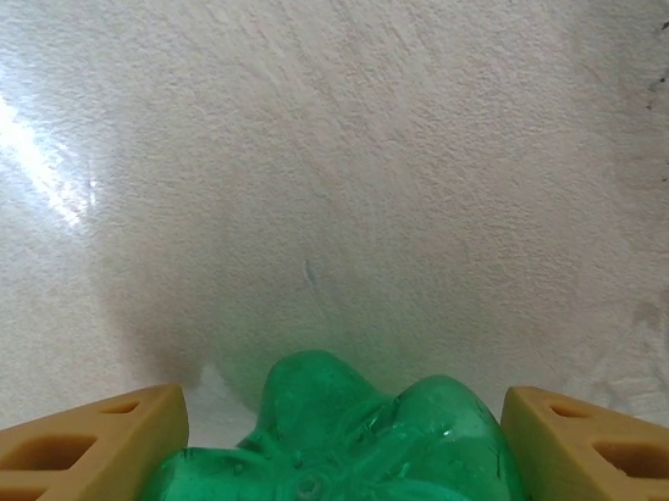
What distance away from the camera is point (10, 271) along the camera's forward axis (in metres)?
0.084

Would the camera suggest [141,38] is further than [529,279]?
No

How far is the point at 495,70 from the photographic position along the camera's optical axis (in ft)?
0.242

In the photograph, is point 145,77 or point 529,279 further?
point 529,279

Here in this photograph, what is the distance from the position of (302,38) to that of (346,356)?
62 millimetres

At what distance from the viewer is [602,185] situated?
0.280 ft

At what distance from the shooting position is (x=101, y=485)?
67 mm

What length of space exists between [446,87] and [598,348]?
7.0 cm

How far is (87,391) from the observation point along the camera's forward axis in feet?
0.323

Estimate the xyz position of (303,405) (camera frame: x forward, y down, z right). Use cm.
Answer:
(8.3, 2.6, -0.5)

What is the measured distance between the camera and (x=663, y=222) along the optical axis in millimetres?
90

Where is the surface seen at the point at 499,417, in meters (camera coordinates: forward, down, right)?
(0.113, 0.039, 0.039)

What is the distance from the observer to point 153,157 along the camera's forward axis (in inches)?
2.99

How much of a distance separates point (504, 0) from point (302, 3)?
3.0cm

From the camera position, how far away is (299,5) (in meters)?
0.067

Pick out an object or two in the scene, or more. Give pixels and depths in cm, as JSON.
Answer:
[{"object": "green bottle", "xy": [331, 465], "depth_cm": 7.2}]

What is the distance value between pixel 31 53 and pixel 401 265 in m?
0.067

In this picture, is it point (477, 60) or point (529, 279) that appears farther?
point (529, 279)
